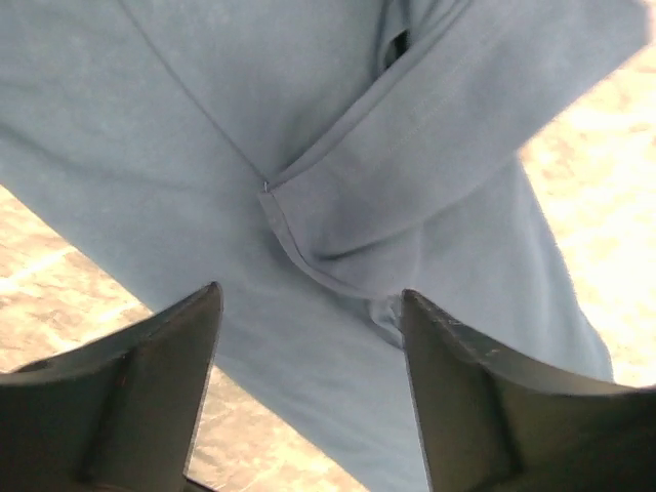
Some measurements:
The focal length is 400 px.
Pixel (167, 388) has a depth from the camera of 0.10 meters.
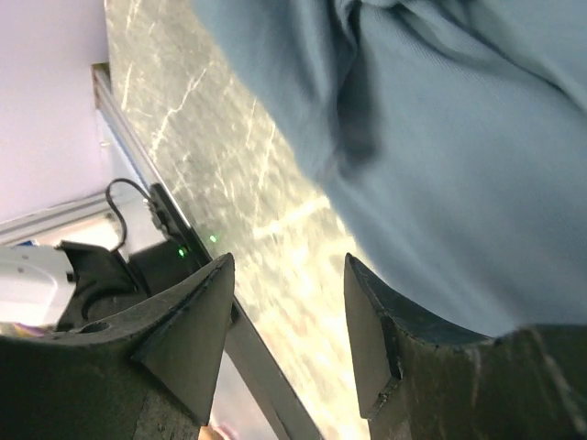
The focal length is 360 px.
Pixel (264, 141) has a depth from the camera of 0.24 meters.
